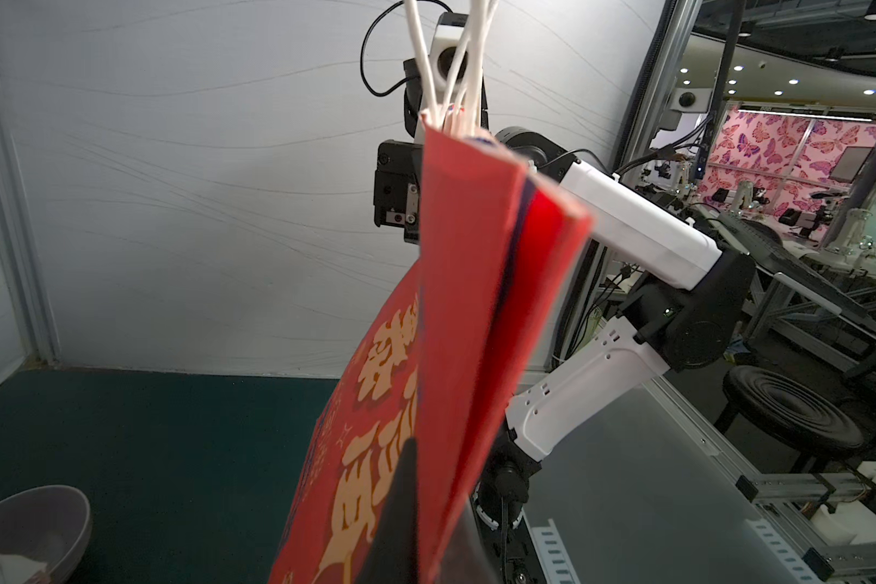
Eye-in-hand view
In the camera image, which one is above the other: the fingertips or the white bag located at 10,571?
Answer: the fingertips
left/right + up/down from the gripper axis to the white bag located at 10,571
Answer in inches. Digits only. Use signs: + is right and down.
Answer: (-8.1, 5.0)
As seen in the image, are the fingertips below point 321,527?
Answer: no
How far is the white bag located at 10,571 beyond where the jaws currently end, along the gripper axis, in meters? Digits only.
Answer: 0.033
